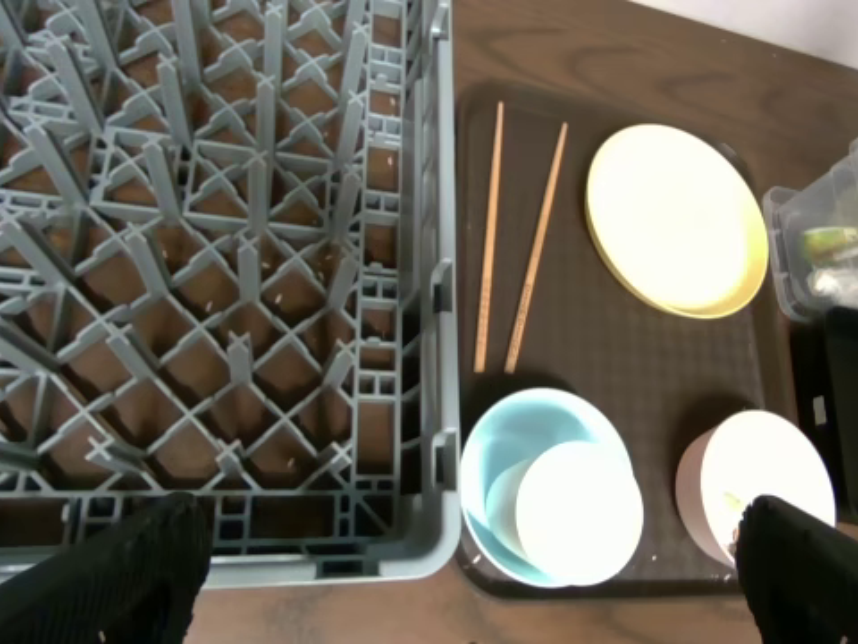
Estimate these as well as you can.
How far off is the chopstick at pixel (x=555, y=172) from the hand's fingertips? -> 439 mm.
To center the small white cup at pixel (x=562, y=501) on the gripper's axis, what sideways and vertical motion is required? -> Right 53 mm, down 155 mm.
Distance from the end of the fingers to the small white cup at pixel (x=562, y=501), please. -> 236 mm.
